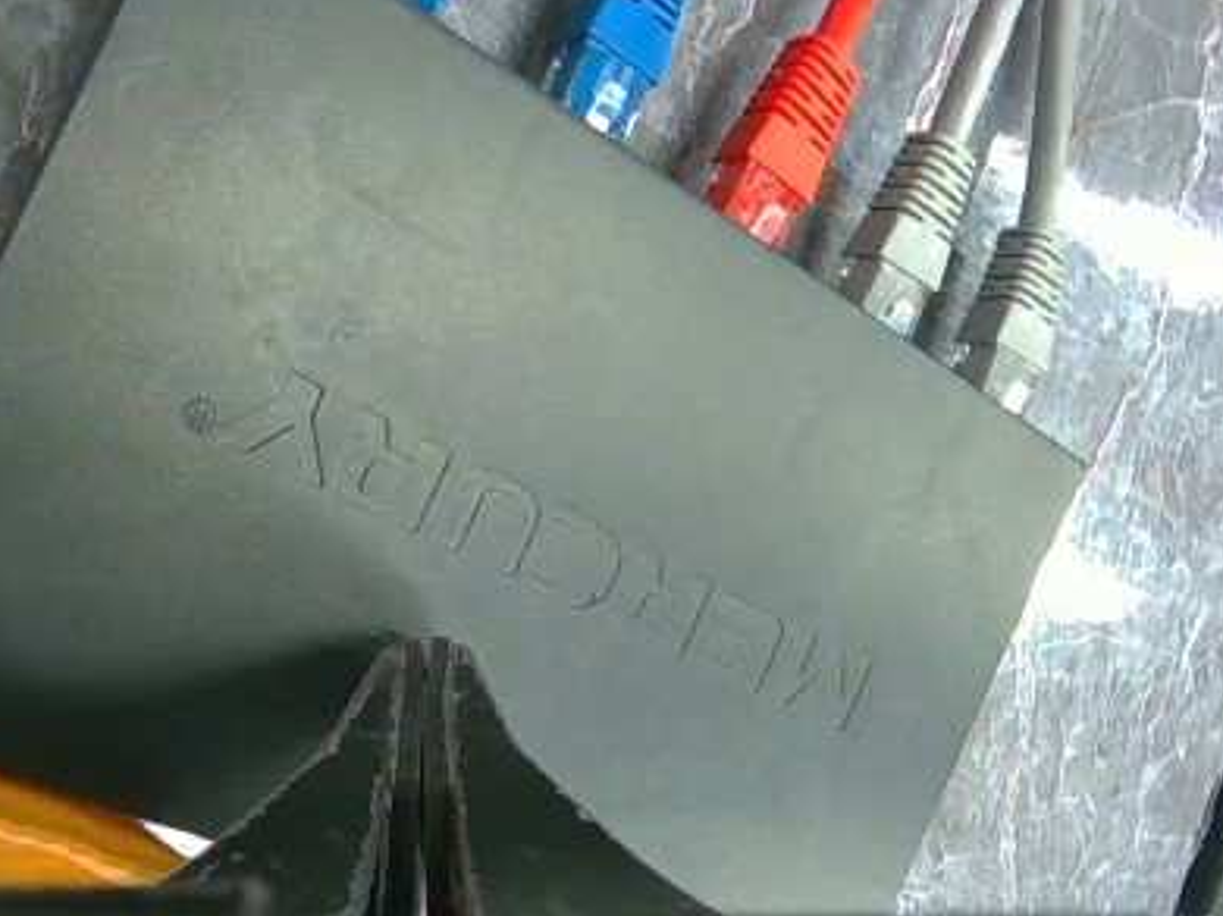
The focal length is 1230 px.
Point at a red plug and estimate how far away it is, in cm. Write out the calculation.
Position in the image: (772, 158)
Edge pixels: (748, 108), (827, 159)
Apparent size = sqrt((827 - 748)**2 + (159 - 108)**2) = 94 px
True size ~ 1.4 cm
Depth = focal length * true size / apparent size = 1230 * 1.4 / 94 = 18.3 cm
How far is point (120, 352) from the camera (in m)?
0.134
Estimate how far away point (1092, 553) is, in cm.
23.6
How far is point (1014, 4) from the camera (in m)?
0.185
